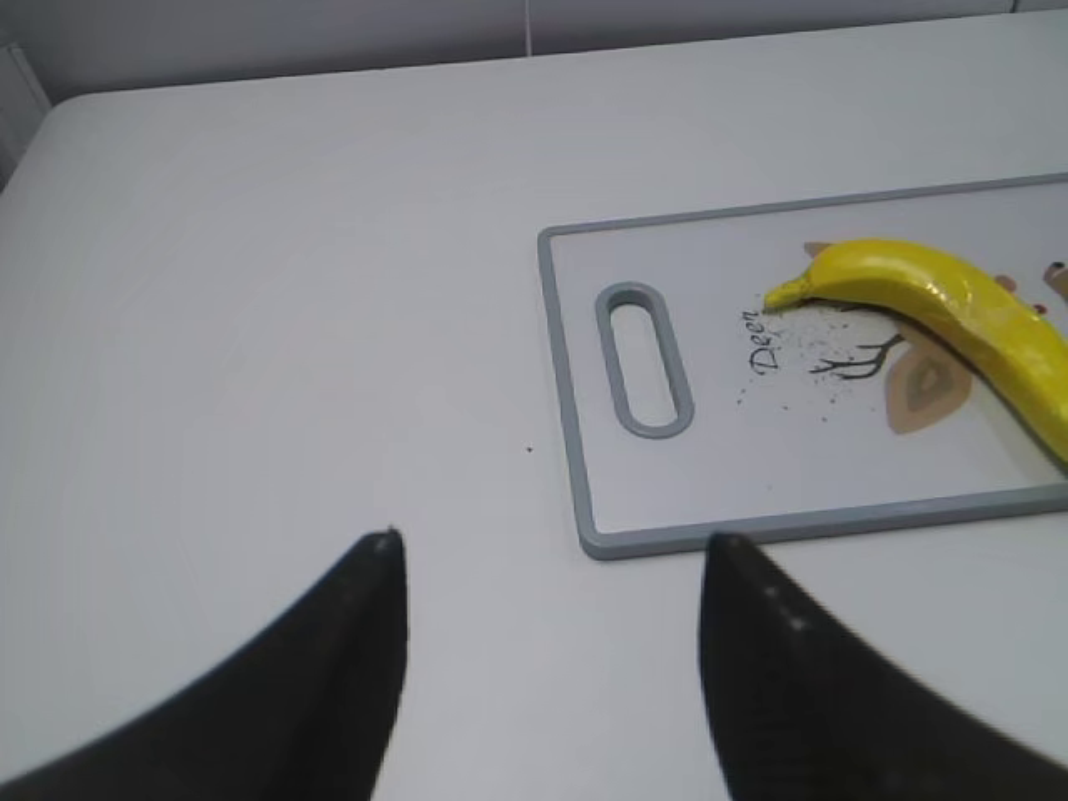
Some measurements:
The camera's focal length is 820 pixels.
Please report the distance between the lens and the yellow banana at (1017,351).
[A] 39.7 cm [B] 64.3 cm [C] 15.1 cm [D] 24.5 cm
A
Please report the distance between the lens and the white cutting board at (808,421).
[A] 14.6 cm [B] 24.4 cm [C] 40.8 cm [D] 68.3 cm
C
